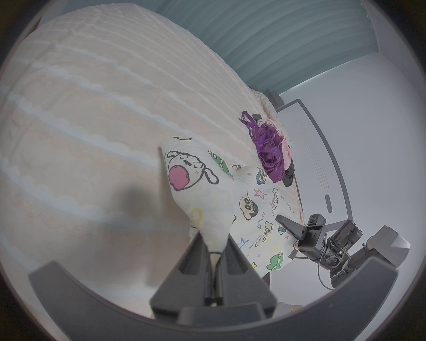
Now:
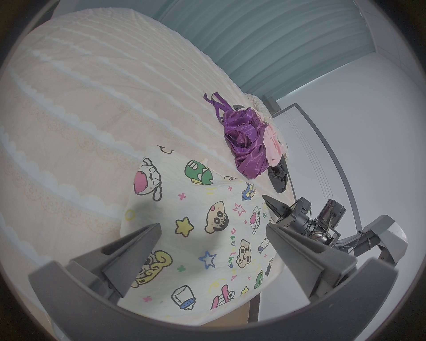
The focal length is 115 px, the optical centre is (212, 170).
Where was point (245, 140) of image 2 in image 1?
[272, 158]
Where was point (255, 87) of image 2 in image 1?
[259, 81]
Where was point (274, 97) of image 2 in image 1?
[277, 91]
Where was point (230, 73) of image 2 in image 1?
[238, 69]
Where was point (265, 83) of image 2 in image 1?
[269, 78]
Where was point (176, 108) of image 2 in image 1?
[235, 142]
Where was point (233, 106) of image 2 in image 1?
[253, 115]
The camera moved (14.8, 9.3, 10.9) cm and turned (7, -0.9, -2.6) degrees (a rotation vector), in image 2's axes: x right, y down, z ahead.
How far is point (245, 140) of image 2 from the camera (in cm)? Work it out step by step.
Same point in image 1: (272, 158)
Lens distortion: too large to triangulate
Depth ≈ 29.4 cm
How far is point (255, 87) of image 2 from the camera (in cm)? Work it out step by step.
Same point in image 1: (259, 81)
Lens distortion: too large to triangulate
Depth ≈ 127.3 cm
